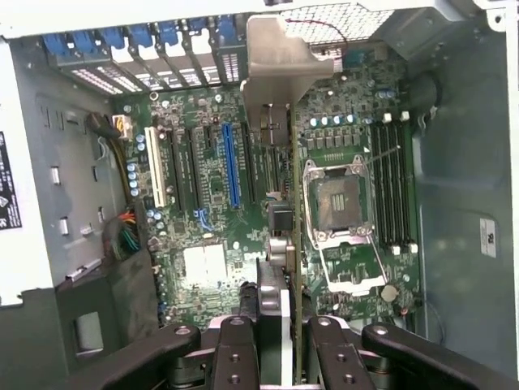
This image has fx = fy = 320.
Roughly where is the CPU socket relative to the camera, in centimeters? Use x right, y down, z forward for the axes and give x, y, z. (8.8, -0.8, 36.2)
